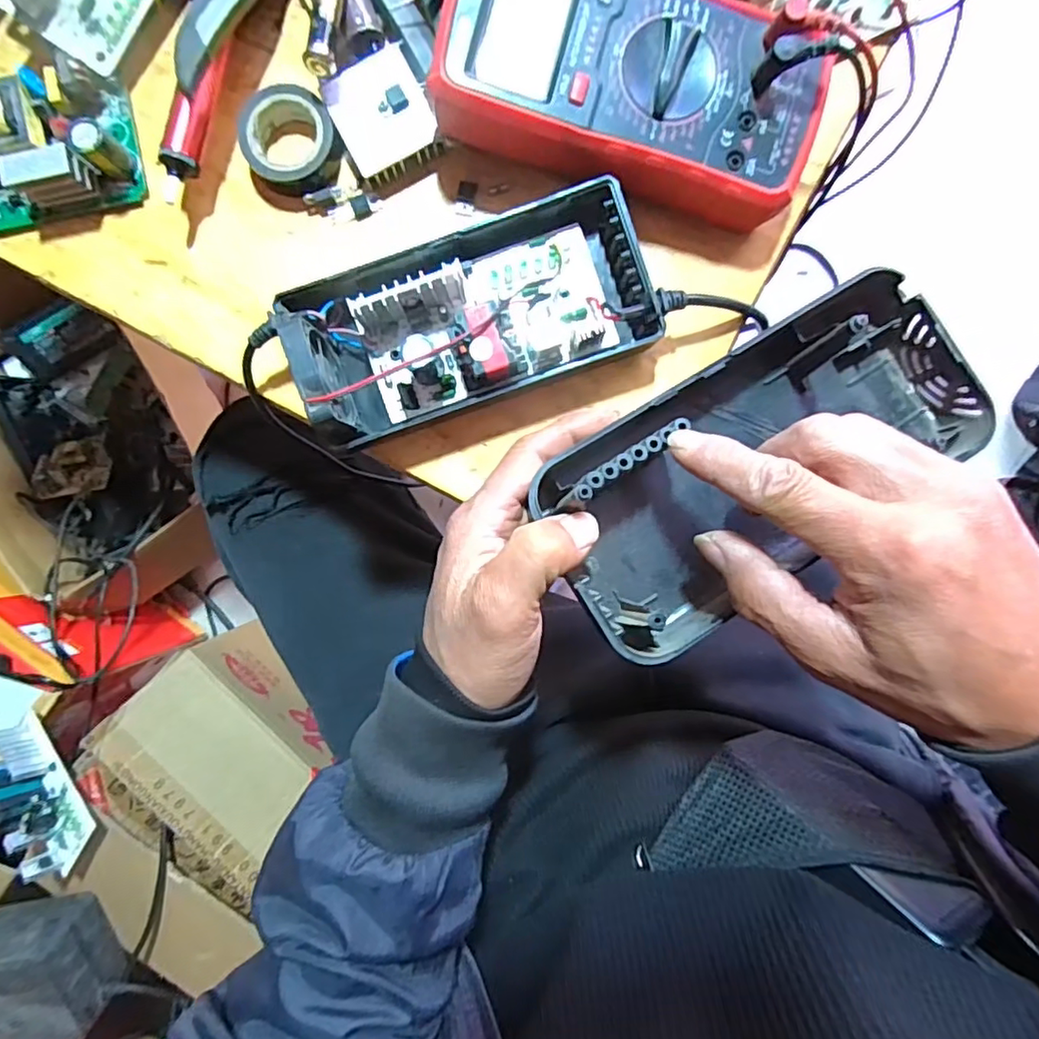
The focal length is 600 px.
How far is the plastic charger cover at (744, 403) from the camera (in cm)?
28.4
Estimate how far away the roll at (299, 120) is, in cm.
31.8
